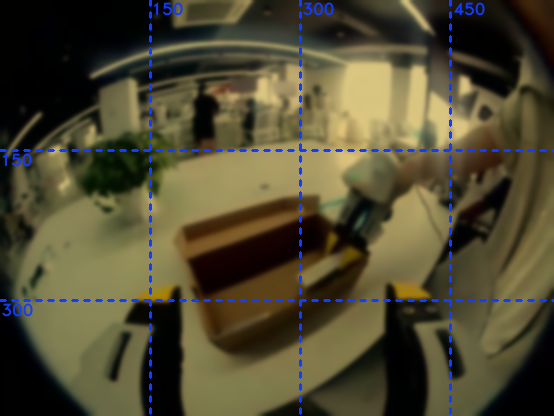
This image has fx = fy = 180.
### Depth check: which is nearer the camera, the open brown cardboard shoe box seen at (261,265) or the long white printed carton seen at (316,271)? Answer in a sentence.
In this photo, of the open brown cardboard shoe box seen at (261,265) and the long white printed carton seen at (316,271), the one closer to the camera is the long white printed carton.

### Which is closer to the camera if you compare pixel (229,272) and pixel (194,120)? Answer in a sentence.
Weighing pixel (229,272) against pixel (194,120) for camera distance, the nearer is pixel (229,272).

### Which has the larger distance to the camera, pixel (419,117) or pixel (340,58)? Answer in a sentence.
Checking pixel (419,117) against pixel (340,58), the farther from the camera turns out to be pixel (340,58).

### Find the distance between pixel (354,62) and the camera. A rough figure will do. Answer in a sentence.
Relative to the camera, pixel (354,62) sits at a depth of 13 ft.

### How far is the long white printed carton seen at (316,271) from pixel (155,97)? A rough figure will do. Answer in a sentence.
The straight-line distance between the long white printed carton seen at (316,271) and pixel (155,97) is 24 ft.

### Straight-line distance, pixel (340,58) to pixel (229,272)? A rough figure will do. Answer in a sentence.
From pixel (340,58) to pixel (229,272) it is 20 ft.

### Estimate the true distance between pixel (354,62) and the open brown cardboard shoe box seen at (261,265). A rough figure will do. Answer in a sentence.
The estimated distance from the open brown cardboard shoe box seen at (261,265) to pixel (354,62) is 21 ft.

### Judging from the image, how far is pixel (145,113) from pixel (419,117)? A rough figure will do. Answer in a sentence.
The 3D distance between pixel (145,113) and pixel (419,117) comes to 27 ft.

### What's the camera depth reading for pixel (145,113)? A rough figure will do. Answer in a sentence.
The range from the camera to pixel (145,113) is 14 ft.

